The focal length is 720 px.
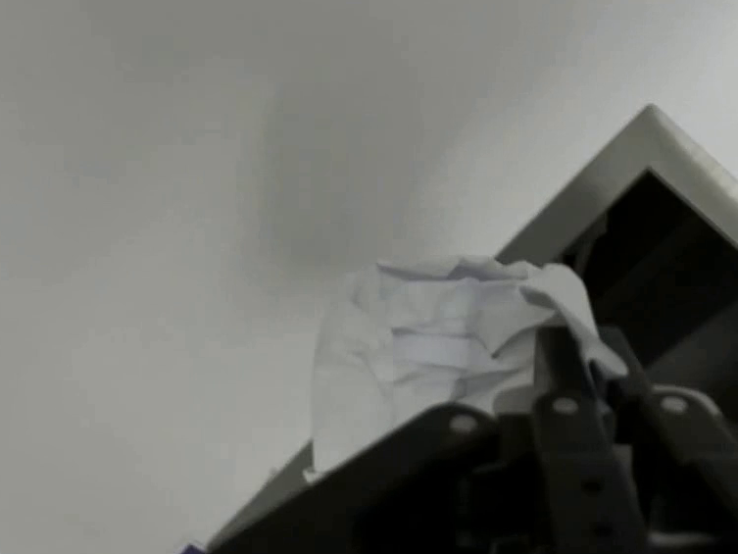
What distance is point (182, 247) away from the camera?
0.332 meters

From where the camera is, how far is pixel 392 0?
255 mm

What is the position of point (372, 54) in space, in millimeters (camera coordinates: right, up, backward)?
(2, 81, -266)

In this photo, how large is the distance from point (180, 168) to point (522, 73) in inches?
5.81

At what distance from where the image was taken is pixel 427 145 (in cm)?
27.7

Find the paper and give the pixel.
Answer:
(431, 348)

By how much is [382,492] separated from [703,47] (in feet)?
0.660

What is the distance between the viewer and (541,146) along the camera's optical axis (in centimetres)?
26.4

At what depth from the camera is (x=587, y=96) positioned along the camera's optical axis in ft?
0.823

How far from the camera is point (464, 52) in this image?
10.08 inches

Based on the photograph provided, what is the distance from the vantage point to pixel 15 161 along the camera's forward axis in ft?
1.099

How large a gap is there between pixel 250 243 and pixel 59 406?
0.166 m

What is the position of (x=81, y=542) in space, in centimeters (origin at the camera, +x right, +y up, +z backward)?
(-17.7, -16.6, -46.5)

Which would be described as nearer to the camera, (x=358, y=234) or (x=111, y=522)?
(x=358, y=234)

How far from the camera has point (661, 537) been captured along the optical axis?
9.5 centimetres

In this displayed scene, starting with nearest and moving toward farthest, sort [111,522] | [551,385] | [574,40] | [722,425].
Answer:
[722,425]
[551,385]
[574,40]
[111,522]

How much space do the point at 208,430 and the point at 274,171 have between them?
158mm

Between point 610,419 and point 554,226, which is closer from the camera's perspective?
point 610,419
